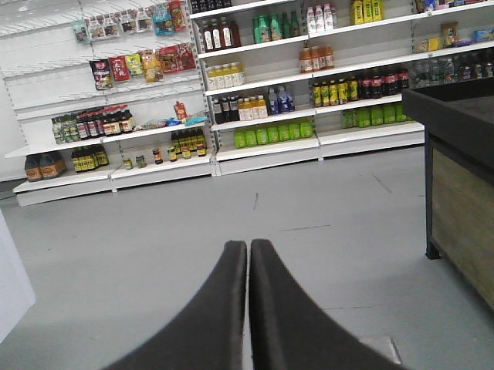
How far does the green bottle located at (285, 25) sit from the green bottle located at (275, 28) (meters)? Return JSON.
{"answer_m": 0.193}

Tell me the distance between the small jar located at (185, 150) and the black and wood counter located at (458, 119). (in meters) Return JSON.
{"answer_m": 2.583}

